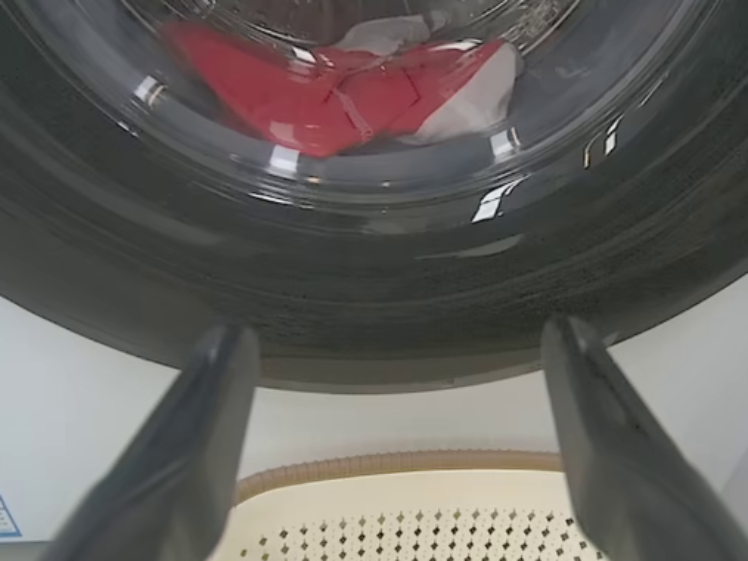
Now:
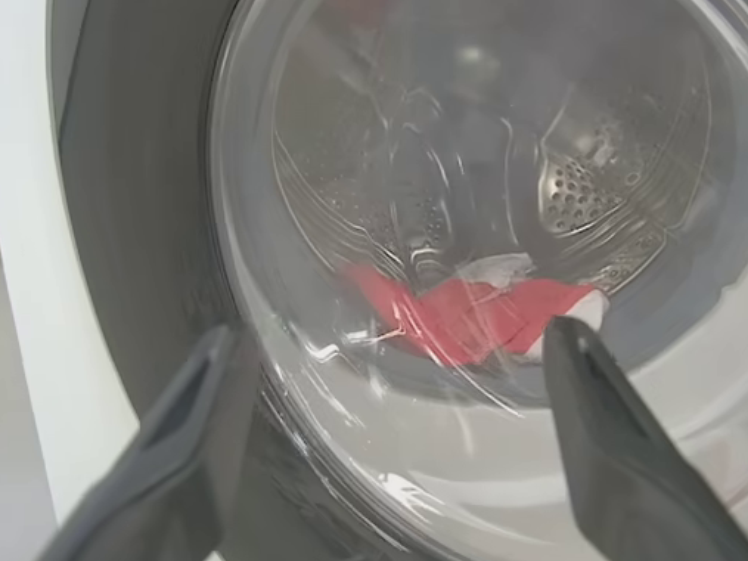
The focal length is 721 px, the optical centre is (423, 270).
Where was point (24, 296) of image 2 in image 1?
out of view
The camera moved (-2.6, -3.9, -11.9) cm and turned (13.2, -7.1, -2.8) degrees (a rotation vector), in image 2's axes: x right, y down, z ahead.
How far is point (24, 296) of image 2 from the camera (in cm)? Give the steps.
In image 1: out of view, so can't triangulate
Depth ≈ 44.8 cm
